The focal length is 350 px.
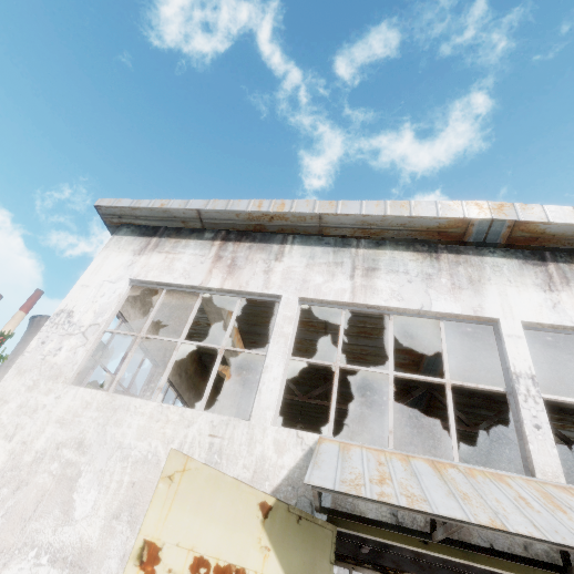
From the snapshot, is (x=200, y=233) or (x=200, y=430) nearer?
(x=200, y=430)

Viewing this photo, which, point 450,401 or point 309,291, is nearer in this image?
point 450,401

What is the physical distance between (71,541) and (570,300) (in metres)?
9.11

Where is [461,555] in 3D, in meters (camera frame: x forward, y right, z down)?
(4.74, 2.13, 3.29)

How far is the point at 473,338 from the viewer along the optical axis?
10.9 m

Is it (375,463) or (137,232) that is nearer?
(375,463)

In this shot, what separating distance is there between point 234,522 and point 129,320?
7.58 meters

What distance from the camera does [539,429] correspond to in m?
5.58

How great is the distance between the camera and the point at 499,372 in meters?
12.0

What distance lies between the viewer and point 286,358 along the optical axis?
6800 mm

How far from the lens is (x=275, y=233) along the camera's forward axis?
29.4ft

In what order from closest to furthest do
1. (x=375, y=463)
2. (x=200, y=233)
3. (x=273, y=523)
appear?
(x=273, y=523)
(x=375, y=463)
(x=200, y=233)

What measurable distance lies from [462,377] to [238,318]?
793cm

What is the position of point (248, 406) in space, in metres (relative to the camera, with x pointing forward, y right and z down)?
(13.79, -1.50, 4.48)

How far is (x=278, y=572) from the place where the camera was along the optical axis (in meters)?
4.08

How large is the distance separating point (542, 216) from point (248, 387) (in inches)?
375

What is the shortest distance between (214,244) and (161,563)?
6615mm

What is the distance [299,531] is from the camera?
4463mm

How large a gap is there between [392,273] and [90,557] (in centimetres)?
689

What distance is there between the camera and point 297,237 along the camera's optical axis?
28.4ft

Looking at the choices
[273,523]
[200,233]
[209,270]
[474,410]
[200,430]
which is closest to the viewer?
[273,523]

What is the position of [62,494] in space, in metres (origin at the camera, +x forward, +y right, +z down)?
(5.49, -3.43, 3.15)

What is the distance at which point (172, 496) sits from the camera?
3.39 meters
